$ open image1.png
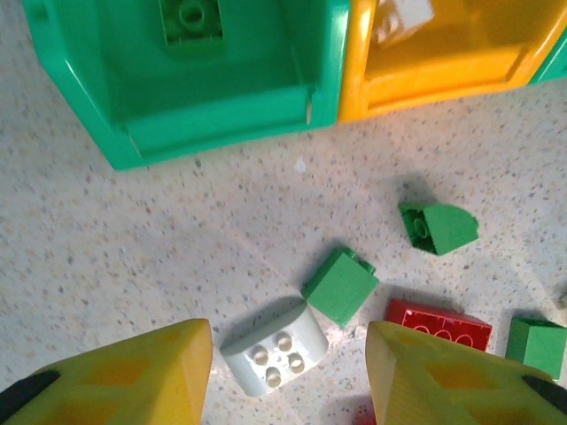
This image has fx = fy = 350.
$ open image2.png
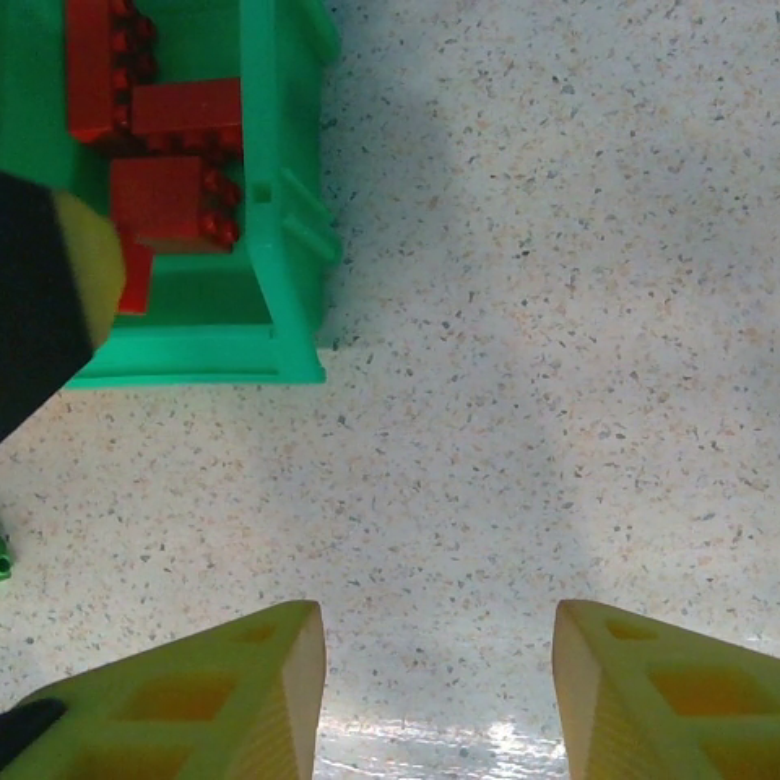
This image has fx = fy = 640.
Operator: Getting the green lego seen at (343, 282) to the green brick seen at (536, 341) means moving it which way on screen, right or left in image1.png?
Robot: Right.
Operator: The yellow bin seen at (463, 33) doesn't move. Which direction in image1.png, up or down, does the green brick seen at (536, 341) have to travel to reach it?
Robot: Up.
